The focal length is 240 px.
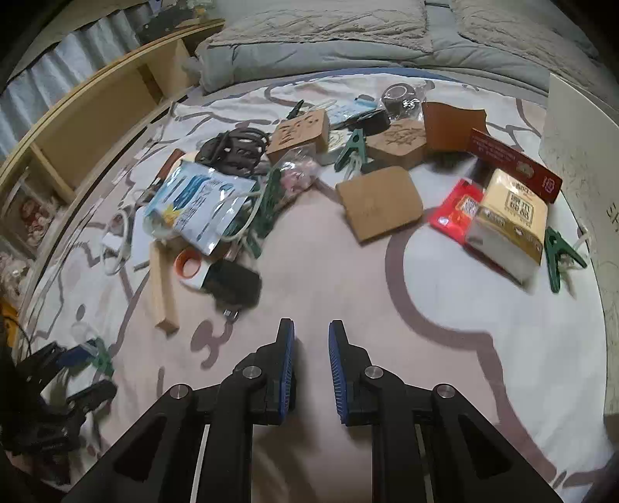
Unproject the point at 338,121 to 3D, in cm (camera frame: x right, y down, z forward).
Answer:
(3.1, -16.6, 23.8)

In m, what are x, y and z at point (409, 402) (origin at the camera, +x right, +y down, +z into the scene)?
(0.030, 0.043, 0.062)

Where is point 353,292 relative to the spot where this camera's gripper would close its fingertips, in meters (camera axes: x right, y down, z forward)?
(0.023, -0.021, 0.009)

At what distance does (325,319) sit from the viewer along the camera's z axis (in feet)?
0.436

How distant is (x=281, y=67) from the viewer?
19.78 inches

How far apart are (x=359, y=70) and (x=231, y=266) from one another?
409 mm

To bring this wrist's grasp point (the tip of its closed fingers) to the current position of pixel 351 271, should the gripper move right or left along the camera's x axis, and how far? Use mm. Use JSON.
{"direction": "right", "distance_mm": 23}

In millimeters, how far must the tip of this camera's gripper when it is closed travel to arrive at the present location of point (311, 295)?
24

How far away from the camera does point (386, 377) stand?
0.074 m

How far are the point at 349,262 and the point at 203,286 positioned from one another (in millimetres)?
94

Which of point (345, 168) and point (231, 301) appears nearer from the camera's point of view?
point (231, 301)

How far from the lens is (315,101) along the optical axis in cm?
30.2

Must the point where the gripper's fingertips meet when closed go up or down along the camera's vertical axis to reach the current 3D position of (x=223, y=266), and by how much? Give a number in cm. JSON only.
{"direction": "up", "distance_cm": 3.7}

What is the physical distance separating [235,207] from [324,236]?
7.1 cm

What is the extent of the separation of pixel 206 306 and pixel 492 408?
19.0 centimetres

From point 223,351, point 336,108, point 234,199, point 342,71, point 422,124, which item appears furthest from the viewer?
point 342,71

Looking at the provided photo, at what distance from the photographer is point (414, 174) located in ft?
0.594

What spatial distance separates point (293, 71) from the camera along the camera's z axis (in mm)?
507

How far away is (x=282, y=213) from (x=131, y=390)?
0.192 m

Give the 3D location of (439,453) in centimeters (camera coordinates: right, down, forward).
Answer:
(3.9, 5.6, 4.8)

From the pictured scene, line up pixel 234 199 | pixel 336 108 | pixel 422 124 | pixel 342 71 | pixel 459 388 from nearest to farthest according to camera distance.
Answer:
1. pixel 459 388
2. pixel 234 199
3. pixel 422 124
4. pixel 336 108
5. pixel 342 71

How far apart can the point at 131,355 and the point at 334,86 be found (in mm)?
426

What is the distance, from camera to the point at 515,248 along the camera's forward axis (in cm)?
10.1

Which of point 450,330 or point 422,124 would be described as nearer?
point 450,330

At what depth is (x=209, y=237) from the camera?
6.50 inches

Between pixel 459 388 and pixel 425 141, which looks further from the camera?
pixel 425 141

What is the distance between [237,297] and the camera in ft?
0.467
